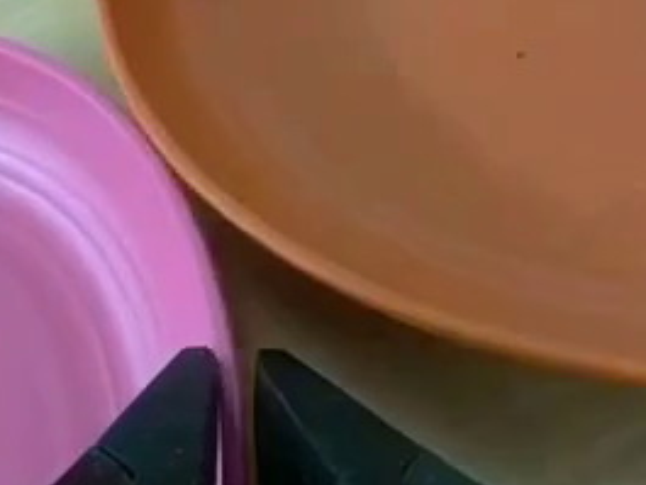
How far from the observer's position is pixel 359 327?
128 millimetres

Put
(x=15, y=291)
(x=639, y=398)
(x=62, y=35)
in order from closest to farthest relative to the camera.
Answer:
(x=639, y=398)
(x=15, y=291)
(x=62, y=35)

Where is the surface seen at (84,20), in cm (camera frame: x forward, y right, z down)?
(17.8, -5.6, -5.2)

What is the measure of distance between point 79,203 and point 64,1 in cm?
6.8

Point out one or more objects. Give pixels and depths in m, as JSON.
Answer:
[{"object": "coral plate", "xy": [557, 71], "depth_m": 0.141}]

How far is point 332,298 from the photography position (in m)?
0.13

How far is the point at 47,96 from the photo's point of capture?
143mm

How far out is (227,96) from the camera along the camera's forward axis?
0.14 m

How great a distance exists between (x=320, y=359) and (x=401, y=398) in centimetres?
1.4

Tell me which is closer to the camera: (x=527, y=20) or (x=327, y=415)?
(x=327, y=415)

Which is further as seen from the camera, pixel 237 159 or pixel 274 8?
pixel 274 8

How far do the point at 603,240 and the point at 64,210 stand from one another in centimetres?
9.1

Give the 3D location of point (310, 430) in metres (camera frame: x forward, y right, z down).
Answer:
(0.081, -0.002, 0.019)

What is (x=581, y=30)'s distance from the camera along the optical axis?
14.4 centimetres

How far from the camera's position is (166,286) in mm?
121

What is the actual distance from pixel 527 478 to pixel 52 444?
73mm

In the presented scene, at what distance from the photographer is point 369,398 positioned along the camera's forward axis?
0.401ft

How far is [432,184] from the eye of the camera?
13.5 centimetres
